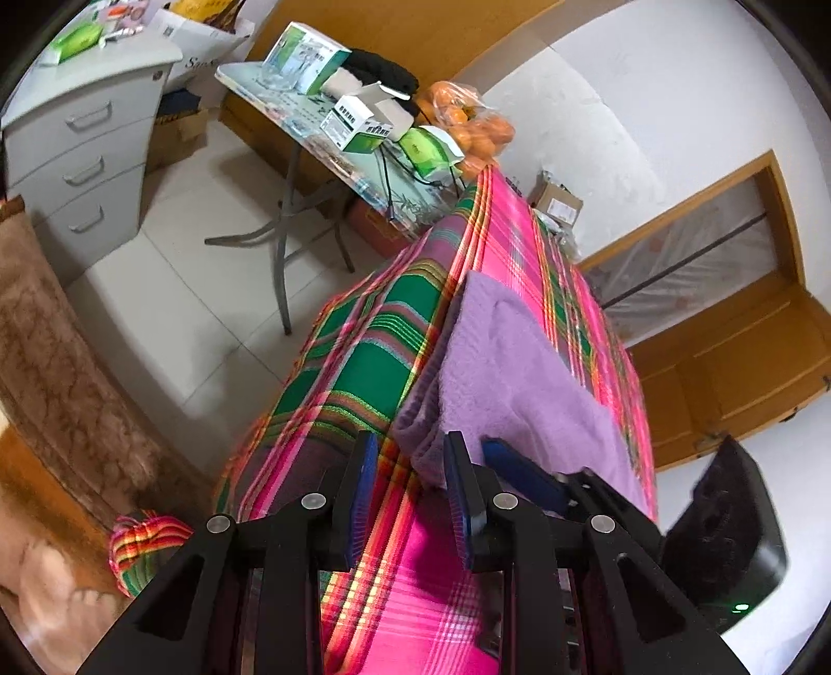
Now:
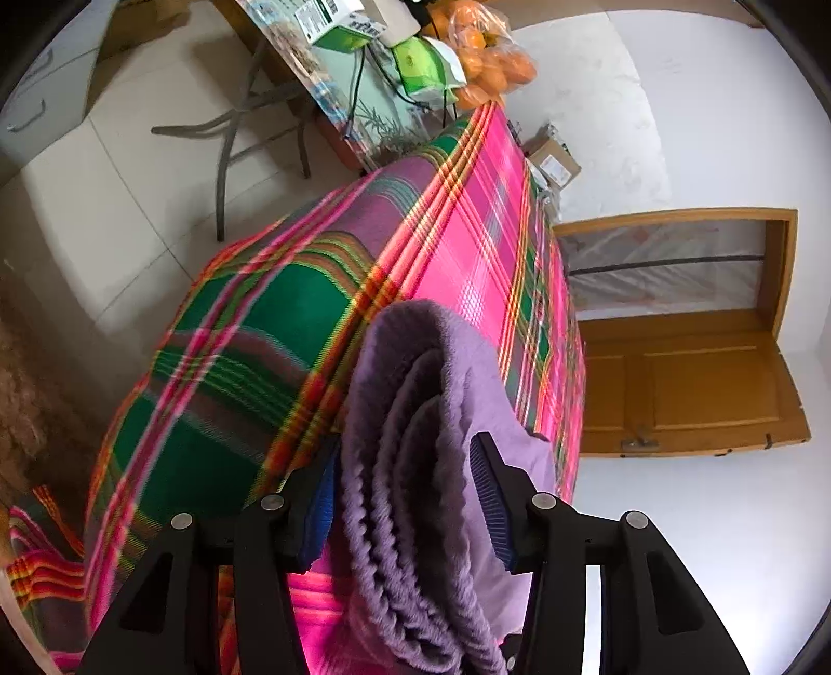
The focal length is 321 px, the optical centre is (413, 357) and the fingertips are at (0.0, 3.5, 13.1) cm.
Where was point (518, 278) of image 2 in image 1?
[547, 292]
